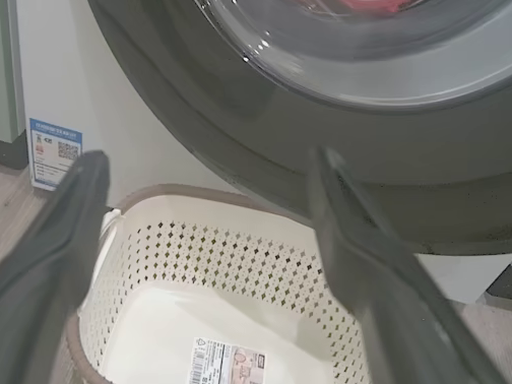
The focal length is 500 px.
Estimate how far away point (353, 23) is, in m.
0.52
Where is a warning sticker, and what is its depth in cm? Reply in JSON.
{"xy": [226, 365], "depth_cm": 57.7}
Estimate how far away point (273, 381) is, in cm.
57.2
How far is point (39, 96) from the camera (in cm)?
59.8
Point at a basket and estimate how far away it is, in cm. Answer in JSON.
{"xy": [207, 294], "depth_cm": 63.9}
